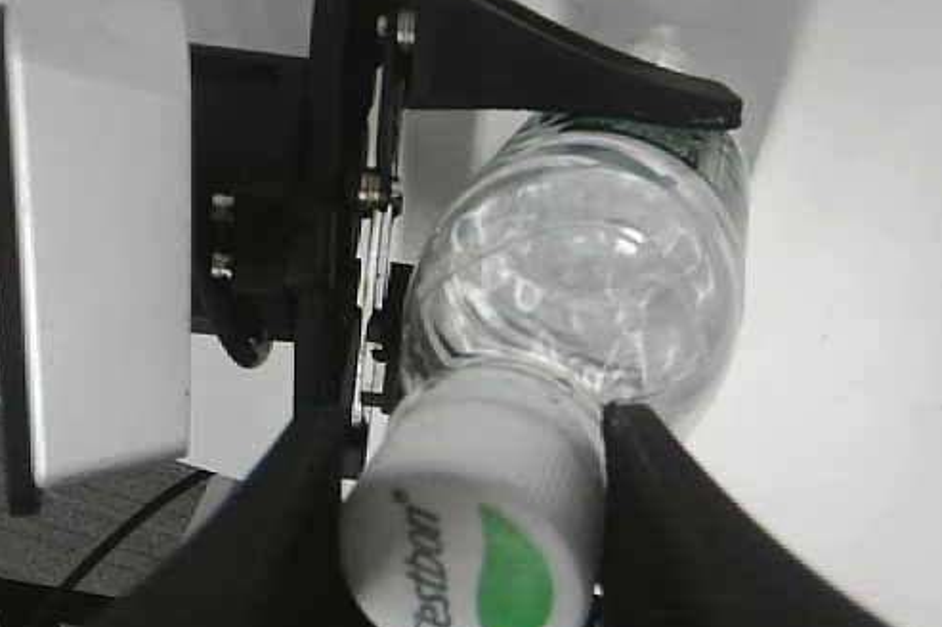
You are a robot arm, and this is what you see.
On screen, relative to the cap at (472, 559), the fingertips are higher.
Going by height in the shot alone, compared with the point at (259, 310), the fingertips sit lower.
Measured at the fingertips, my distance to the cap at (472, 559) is 0.014 meters.
